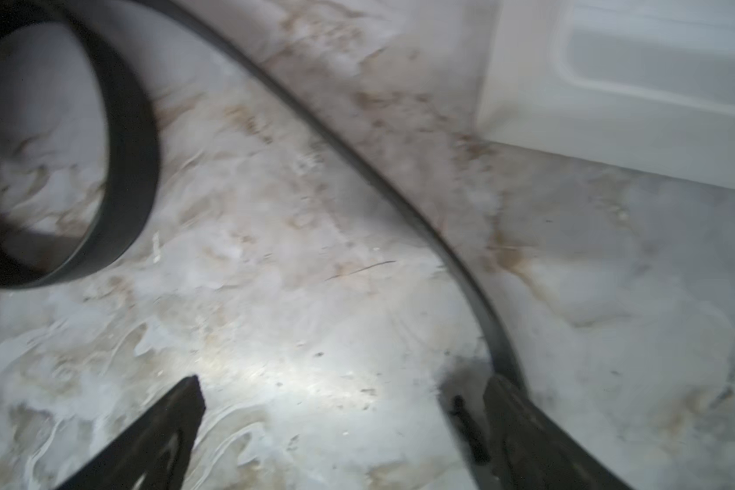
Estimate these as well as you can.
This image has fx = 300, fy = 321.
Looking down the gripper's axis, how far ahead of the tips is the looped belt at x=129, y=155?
About 98mm
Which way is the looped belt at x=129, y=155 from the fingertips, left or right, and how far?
Left 119mm
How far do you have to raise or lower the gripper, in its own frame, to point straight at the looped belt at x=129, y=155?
Up 48mm
